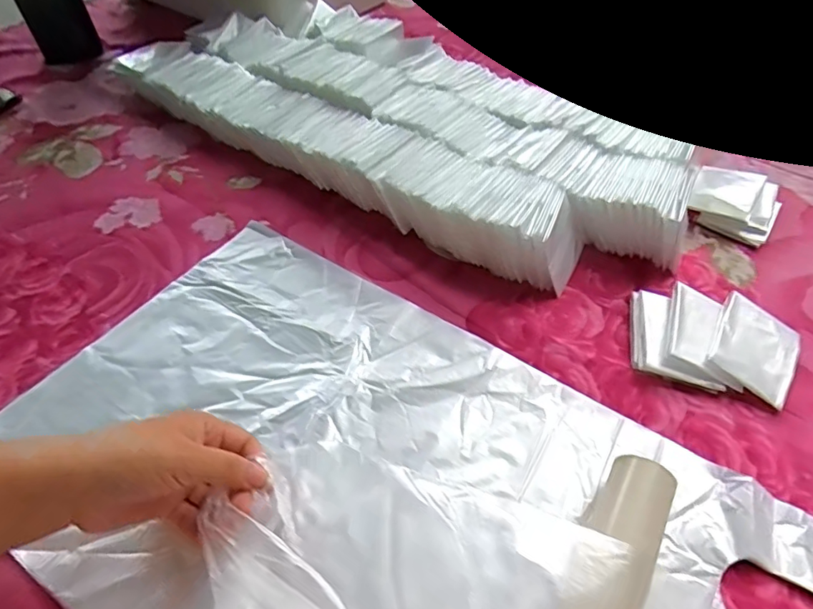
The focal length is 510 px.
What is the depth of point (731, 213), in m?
0.521
